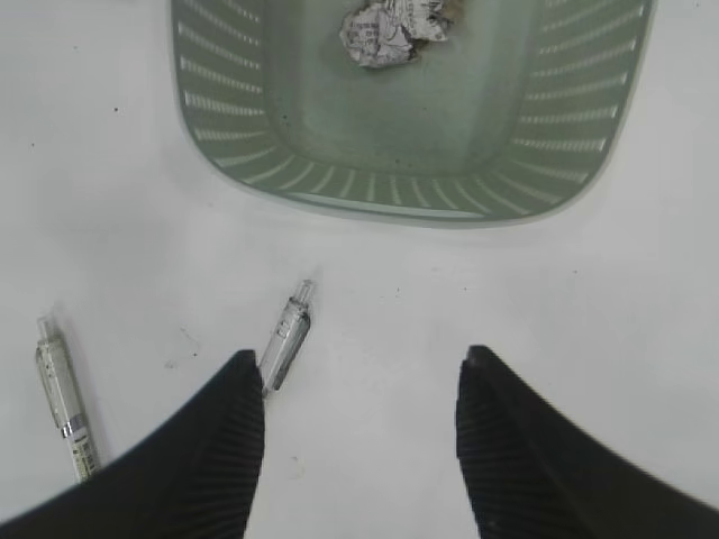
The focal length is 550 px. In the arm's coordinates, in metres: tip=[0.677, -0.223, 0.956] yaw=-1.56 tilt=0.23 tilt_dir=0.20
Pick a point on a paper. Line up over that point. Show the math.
Paper: at (380, 34)
Where the gripper would land: (364, 235)
Error right in the picture ~ 0.007 m
Error up in the picture ~ 0.093 m
Picture right, in the arm's axes = (cos(yaw), sin(yaw)) = (cos(-1.56), sin(-1.56)) = (0.011, -1.000)
Picture up, in the arm's axes = (-sin(yaw), cos(yaw)) = (1.000, 0.011)
Move = error right * picture right + error up * picture up = 0.007 * (0.011, -1.000) + 0.093 * (1.000, 0.011) = (0.093, -0.006) m
New position = tip + move = (0.677, -0.223) + (0.093, -0.006) = (0.770, -0.229) m
Length of the move = sqrt(0.093**2 + (-0.006)**2) = 0.093 m
Lined up already (within 0.02 m)? 0.093 >= 0.02, so no
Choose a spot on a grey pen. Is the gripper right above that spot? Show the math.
Grey pen: at (51, 356)
Where the gripper would land: (364, 235)
Error right in the picture ~ -0.158 m
Error up in the picture ~ -0.061 m
Picture right, in the arm's axes = (cos(yaw), sin(yaw)) = (cos(-1.56), sin(-1.56)) = (0.011, -1.000)
Picture up, in the arm's axes = (-sin(yaw), cos(yaw)) = (1.000, 0.011)
Move = error right * picture right + error up * picture up = -0.158 * (0.011, -1.000) + (-0.061) * (1.000, 0.011) = (-0.063, 0.157) m
New position = tip + move = (0.677, -0.223) + (-0.063, 0.157) = (0.614, -0.066) m
Length of the move = sqrt((-0.063)**2 + 0.157**2) = 0.169 m
Lined up (within 0.02 m)? 0.169 >= 0.02, so no
